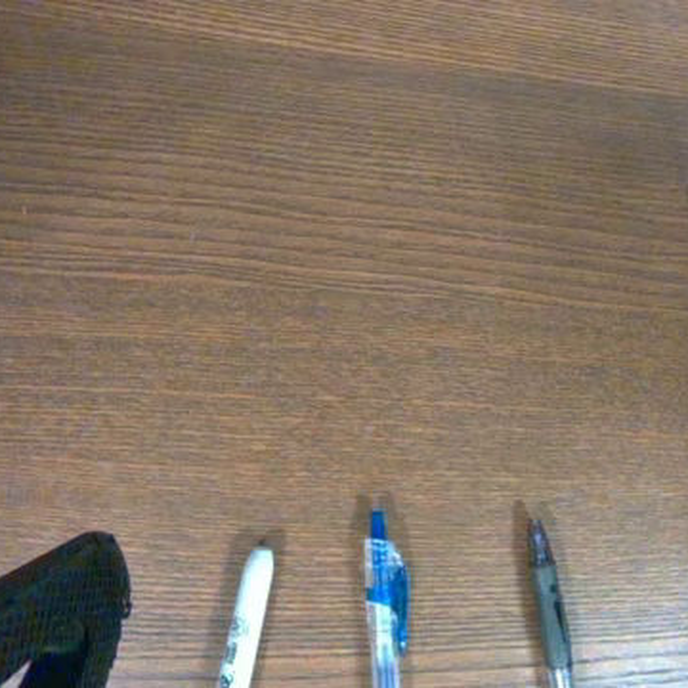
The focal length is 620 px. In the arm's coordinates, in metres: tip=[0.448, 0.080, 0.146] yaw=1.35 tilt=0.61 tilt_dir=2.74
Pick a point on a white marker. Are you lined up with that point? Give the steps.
White marker: at (257, 572)
Where the gripper would land, going straight down: (383, 484)
Error right in the image ≈ -0.046 m
Error up in the image ≈ -0.031 m
Image right, in the arm's axes = (cos(yaw), sin(yaw)) = (cos(1.35), sin(1.35)) = (0.219, 0.976)
Image up, in the arm's axes = (-sin(yaw), cos(yaw)) = (-0.976, 0.219)
Move = error right × image right + error up × image up = -0.046 × (0.219, 0.976) + (-0.031) × (-0.976, 0.219) = (0.020, -0.052) m
Goal = tip + move = (0.448, 0.080) + (0.020, -0.052) = (0.468, 0.028) m
Length of the move = √(0.020² + (-0.052)²) = 0.056 m
Lined up (within 0.02 m)? 0.056 ≥ 0.02, so no
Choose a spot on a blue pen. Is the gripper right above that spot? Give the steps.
Blue pen: at (385, 564)
Where the gripper would land, going straight down: (383, 484)
Error right in the image ≈ 0.001 m
Error up in the image ≈ -0.029 m
Image right, in the arm's axes = (cos(yaw), sin(yaw)) = (cos(1.35), sin(1.35)) = (0.219, 0.976)
Image up, in the arm's axes = (-sin(yaw), cos(yaw)) = (-0.976, 0.219)
Move = error right × image right + error up × image up = 0.001 × (0.219, 0.976) + (-0.029) × (-0.976, 0.219) = (0.029, -0.005) m
Goal = tip + move = (0.448, 0.080) + (0.029, -0.005) = (0.477, 0.075) m
Length of the move = √(0.029² + (-0.005)²) = 0.029 m
Lined up (within 0.02 m)? 0.029 ≥ 0.02, so no
